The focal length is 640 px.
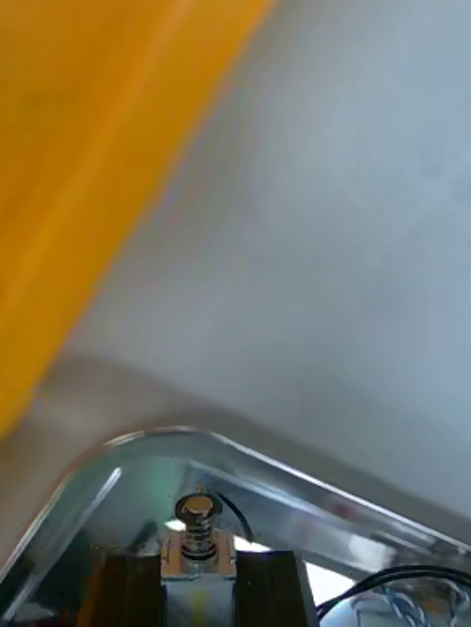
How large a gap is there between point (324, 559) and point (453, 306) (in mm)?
130

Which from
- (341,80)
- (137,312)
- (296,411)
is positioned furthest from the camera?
(296,411)

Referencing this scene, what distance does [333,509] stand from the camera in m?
0.278

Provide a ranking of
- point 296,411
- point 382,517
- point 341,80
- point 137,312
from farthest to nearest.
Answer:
point 382,517 → point 296,411 → point 137,312 → point 341,80

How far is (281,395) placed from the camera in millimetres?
247

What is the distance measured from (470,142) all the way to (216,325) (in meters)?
0.106

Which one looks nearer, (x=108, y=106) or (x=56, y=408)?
(x=108, y=106)

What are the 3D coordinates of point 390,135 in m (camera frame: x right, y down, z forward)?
(0.050, -0.058, 0.206)

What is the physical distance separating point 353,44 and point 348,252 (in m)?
0.069

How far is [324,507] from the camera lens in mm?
277

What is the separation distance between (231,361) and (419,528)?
128mm

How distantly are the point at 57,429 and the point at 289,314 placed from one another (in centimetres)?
9.5

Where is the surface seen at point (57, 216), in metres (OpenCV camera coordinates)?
(-0.037, -0.020, 0.130)

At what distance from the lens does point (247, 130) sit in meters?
0.197

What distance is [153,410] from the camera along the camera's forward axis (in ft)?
0.784

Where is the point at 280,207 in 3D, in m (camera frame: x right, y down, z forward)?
(0.015, -0.035, 0.211)

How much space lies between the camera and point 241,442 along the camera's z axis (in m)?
0.253

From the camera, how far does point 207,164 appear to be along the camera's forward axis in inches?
7.86

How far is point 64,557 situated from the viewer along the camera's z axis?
261 millimetres

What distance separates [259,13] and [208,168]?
84 mm

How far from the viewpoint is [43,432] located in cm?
23.4

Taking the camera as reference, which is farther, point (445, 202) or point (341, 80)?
point (445, 202)

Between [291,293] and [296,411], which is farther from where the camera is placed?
[296,411]
